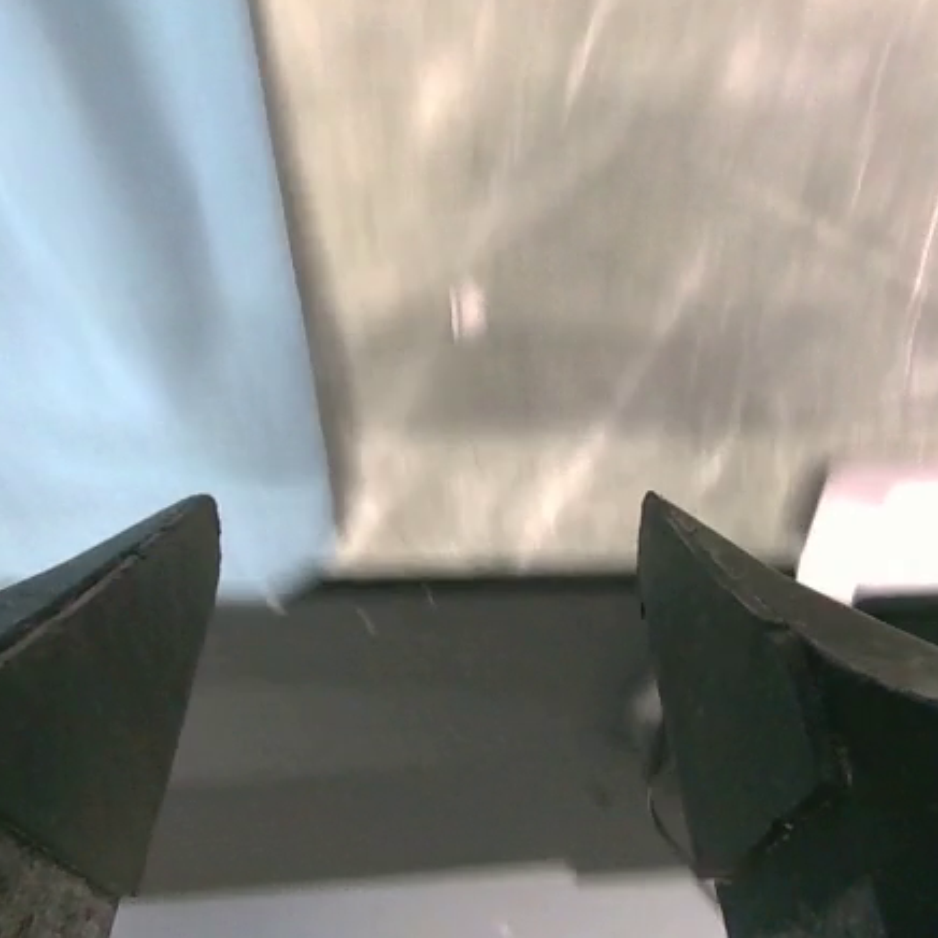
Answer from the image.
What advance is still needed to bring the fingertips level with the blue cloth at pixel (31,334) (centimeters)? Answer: Close to 5.3 cm.
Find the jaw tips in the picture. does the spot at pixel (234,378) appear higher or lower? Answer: In the picture, the spot at pixel (234,378) appears higher than the jaw tips.
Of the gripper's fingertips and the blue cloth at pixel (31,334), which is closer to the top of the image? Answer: The blue cloth at pixel (31,334) is nearer the top of the image than the gripper's fingertips.
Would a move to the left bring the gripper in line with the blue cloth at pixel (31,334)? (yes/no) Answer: Yes.
